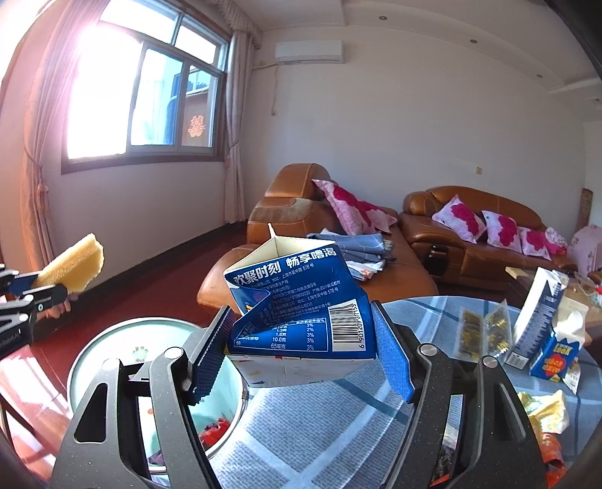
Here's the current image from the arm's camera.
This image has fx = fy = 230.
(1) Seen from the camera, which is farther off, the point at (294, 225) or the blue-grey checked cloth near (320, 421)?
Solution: The point at (294, 225)
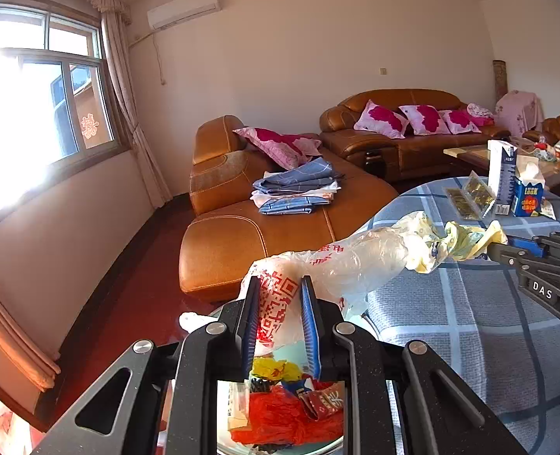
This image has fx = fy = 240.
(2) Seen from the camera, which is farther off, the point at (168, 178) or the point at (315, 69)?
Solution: The point at (168, 178)
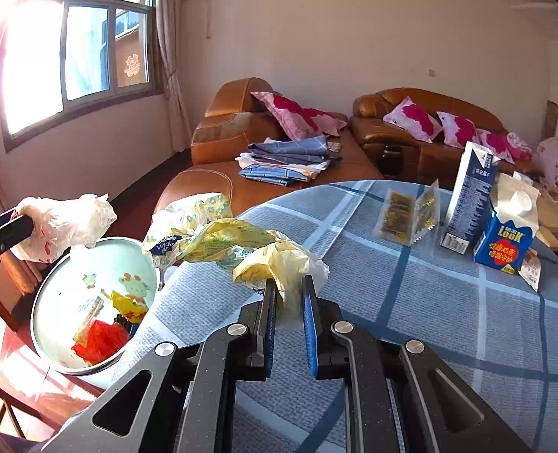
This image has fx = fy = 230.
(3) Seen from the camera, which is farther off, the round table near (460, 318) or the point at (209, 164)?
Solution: The point at (209, 164)
